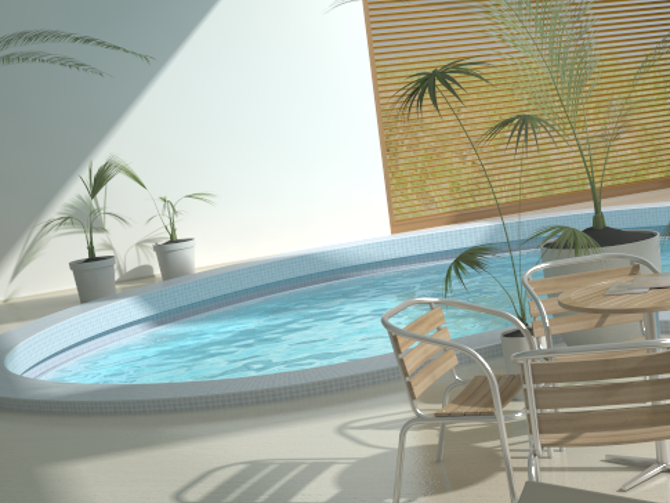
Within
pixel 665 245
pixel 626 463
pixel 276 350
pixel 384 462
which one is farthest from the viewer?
pixel 665 245

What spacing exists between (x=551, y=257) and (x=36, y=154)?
7.03 meters

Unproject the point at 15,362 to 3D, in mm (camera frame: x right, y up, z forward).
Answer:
(-2257, -795, 9024)

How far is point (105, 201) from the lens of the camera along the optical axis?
1246 centimetres

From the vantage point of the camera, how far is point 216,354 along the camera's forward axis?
956 cm

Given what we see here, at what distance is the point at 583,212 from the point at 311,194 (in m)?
2.90

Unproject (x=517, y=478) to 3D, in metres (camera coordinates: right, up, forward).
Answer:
(0.73, -0.91, 4.84)

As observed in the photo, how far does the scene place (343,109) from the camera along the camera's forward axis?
13194 millimetres

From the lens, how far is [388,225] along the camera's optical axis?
13.5m

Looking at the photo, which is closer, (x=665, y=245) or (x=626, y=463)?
(x=626, y=463)

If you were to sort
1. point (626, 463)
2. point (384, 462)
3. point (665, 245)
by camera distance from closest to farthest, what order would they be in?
point (626, 463) < point (384, 462) < point (665, 245)

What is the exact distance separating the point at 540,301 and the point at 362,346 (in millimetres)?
4052

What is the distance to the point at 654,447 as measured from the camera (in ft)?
16.3

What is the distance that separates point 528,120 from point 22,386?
3.68 m

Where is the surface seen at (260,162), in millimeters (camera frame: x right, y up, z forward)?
(-765, 926, 12936)

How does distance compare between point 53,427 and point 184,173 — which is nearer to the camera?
point 53,427

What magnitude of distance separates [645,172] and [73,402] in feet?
47.6

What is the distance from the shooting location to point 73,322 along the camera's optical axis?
1012cm

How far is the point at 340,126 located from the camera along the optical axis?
13.2 metres

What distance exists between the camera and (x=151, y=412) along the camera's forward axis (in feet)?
22.4

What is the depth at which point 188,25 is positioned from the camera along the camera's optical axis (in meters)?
12.6

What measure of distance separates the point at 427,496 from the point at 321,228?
8527mm

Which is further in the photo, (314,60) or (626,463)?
(314,60)
